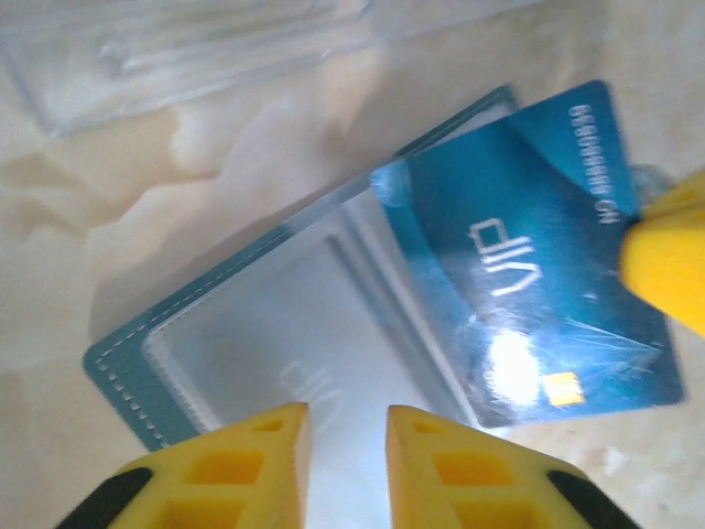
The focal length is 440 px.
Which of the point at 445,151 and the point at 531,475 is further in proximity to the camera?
the point at 445,151

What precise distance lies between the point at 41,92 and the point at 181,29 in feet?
0.121

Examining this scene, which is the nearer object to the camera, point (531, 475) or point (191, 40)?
point (531, 475)

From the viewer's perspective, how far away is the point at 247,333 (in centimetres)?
11.2

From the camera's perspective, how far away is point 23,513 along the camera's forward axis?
9.3 centimetres

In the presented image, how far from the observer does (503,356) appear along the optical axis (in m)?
0.118

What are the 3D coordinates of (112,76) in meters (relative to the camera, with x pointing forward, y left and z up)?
(0.103, 0.056, 0.046)

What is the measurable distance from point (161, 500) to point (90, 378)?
0.053m

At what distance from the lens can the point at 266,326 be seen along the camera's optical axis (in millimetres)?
113

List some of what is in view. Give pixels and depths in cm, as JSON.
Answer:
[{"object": "card holder", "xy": [221, 364], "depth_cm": 10.9}]

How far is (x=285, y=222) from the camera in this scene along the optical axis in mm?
121

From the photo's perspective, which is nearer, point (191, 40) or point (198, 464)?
point (198, 464)

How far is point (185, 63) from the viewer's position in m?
0.111

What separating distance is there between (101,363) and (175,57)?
0.254 feet

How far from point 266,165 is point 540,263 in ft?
0.248

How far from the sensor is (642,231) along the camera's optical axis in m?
0.092

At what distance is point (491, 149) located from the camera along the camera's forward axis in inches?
3.79

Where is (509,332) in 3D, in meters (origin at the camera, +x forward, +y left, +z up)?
(0.115, -0.044, -0.017)
